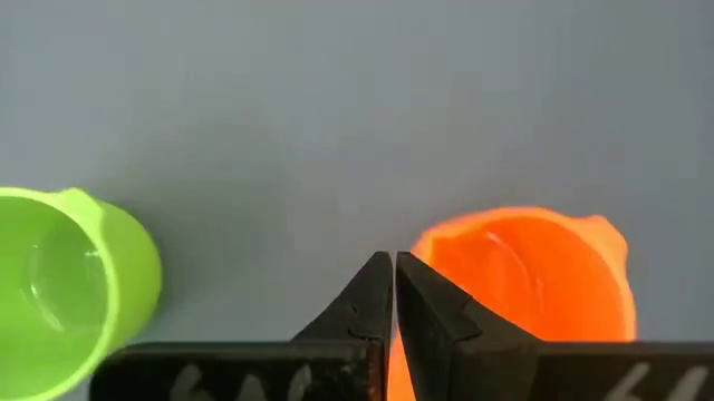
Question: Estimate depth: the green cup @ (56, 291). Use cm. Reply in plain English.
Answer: Maybe 17.9 cm.

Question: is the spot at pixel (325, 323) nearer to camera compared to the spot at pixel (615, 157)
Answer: Yes.

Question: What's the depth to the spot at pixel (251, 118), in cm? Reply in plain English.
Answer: Looks like 18.1 cm.

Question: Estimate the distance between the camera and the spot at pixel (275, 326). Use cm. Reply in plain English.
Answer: It's about 19.6 cm away.

